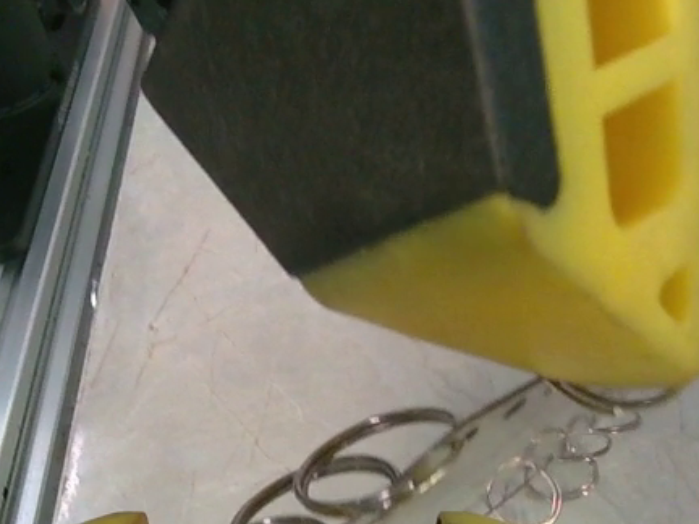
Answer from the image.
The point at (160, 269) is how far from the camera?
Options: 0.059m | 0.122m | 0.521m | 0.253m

0.253m

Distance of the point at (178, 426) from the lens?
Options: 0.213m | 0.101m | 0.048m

0.213m

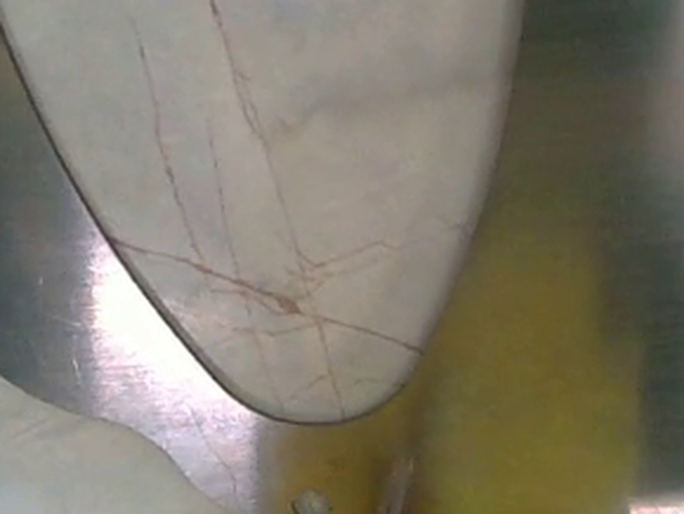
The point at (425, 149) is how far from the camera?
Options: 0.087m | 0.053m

0.087m

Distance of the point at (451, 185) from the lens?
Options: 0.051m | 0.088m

0.088m

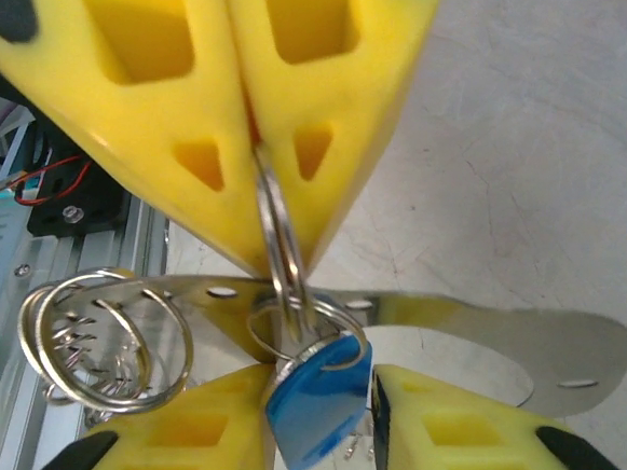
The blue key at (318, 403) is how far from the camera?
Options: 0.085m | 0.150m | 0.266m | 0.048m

0.085m

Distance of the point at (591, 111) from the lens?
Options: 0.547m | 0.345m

0.345m

